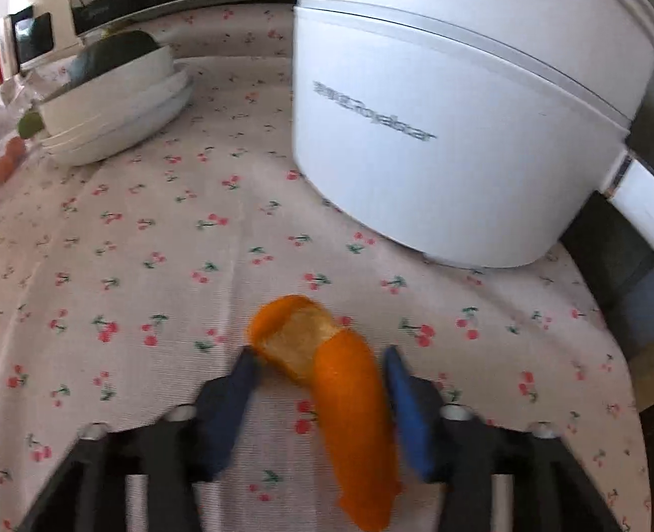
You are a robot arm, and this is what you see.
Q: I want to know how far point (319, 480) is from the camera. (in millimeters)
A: 92 millimeters
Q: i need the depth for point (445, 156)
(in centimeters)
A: 11.2 centimeters
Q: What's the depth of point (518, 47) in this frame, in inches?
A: 2.7 inches
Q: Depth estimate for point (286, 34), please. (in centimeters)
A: 28.3 centimeters
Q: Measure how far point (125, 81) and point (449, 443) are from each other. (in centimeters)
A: 29.7 centimeters
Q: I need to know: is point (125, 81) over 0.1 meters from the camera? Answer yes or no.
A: Yes
